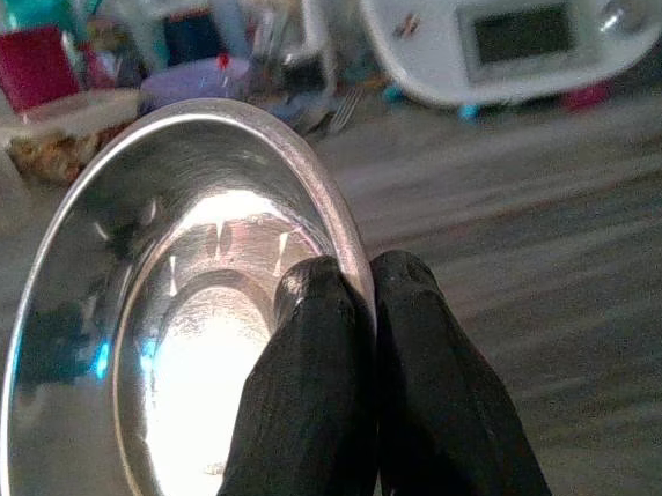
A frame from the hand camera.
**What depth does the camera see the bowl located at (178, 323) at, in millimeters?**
That's 155 mm.

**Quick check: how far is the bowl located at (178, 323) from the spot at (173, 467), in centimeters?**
It comes to 4.5 cm.

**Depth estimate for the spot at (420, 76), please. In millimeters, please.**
About 461 mm.

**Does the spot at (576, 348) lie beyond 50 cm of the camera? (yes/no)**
no

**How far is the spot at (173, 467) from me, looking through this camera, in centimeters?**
Approximately 14.6 cm.

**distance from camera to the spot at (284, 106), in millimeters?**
About 609 mm from the camera.

